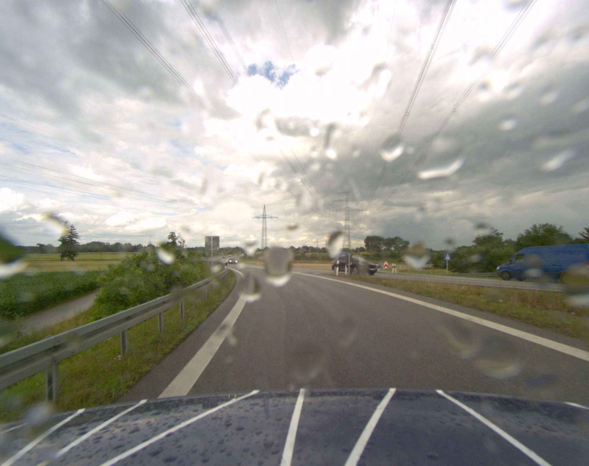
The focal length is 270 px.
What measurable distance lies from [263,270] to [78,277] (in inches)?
1286

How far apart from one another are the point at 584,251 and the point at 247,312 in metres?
21.4

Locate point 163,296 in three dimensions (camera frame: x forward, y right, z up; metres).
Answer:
(11.02, -5.43, -2.66)

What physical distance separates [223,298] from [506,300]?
10542mm

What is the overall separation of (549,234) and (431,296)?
8382 centimetres

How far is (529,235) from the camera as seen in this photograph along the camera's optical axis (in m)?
72.5

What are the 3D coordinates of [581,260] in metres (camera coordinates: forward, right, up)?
(16.07, 18.18, -1.71)

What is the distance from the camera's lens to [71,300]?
30.6 m

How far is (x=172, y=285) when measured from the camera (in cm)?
1196

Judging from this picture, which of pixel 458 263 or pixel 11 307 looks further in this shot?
pixel 458 263

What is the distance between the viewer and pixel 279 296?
1024cm

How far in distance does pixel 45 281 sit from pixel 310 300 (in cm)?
4509

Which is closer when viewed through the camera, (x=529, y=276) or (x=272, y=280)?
(x=272, y=280)

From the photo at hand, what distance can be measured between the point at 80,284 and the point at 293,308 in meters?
38.6

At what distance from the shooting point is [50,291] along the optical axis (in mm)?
29322

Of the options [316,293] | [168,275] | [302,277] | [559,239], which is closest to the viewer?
[316,293]

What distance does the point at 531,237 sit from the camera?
68703 mm

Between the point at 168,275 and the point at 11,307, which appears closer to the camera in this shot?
the point at 168,275

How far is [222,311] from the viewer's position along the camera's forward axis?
8.01 m

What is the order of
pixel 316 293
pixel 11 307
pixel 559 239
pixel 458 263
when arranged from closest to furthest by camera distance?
pixel 316 293 < pixel 11 307 < pixel 458 263 < pixel 559 239

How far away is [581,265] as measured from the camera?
15975 mm

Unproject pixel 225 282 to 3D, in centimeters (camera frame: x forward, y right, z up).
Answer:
(1543, -399, -292)

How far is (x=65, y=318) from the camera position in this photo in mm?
21277
